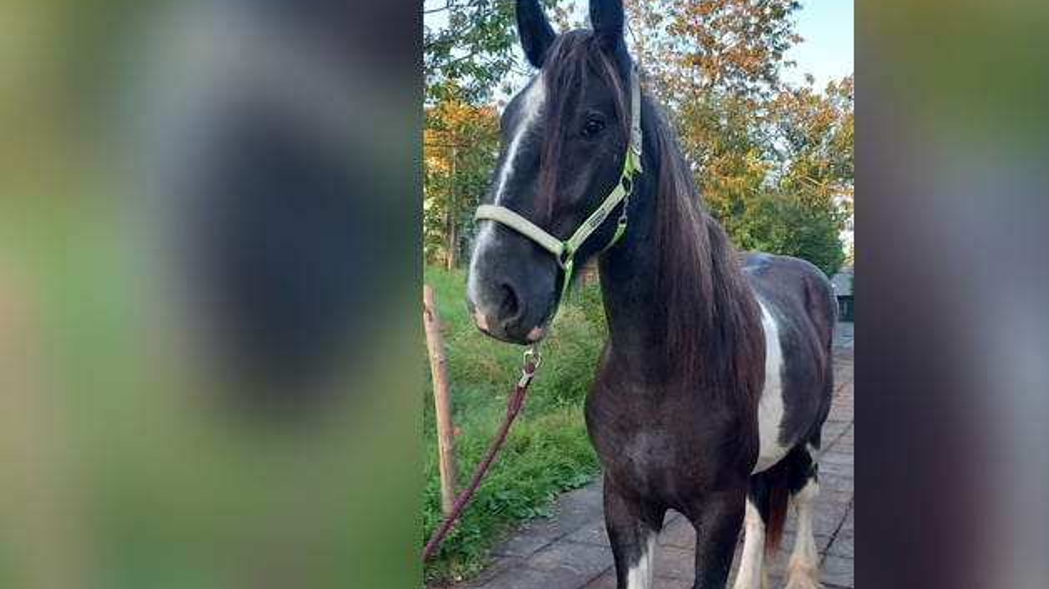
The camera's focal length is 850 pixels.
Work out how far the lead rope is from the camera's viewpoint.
It's about 1.66 m away.
